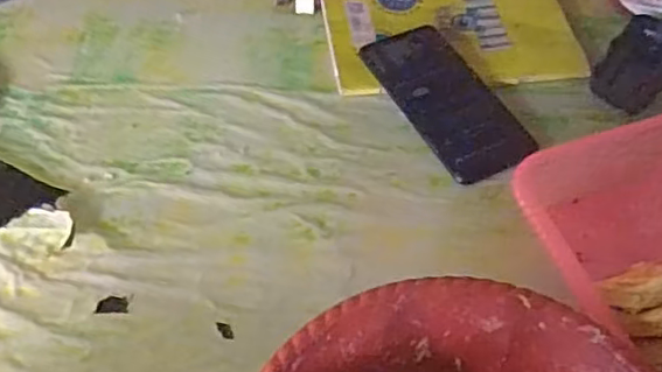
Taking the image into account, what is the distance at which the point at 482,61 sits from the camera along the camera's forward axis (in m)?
0.575

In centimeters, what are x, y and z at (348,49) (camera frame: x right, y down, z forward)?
(1.5, -11.2, 57.3)

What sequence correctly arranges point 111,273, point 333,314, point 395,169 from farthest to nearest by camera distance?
point 395,169 → point 111,273 → point 333,314

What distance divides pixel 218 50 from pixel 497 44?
23.4 centimetres

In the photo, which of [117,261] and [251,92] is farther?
[251,92]

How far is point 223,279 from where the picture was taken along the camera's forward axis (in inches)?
17.35

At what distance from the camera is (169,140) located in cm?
51.8

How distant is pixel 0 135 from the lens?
0.520 metres

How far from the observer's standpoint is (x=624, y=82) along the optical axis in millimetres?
552

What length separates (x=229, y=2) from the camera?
0.622 metres

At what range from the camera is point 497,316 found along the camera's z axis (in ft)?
1.188

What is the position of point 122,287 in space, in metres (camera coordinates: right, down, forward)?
(-0.128, 0.063, 0.438)

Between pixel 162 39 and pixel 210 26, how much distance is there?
42mm

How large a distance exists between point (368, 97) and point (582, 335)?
0.265m

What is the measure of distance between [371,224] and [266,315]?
0.315 ft

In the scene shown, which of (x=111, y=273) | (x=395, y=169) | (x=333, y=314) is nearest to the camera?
(x=333, y=314)

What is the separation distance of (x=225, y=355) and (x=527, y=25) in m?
0.382

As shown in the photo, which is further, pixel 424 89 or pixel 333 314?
pixel 424 89

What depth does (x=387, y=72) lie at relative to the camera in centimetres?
55.3

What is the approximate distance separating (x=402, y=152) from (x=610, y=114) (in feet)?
0.568

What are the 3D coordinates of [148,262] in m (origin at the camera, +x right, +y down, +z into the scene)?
(-0.115, 0.049, 0.449)

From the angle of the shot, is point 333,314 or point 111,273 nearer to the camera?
point 333,314

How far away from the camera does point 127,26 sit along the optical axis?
600mm
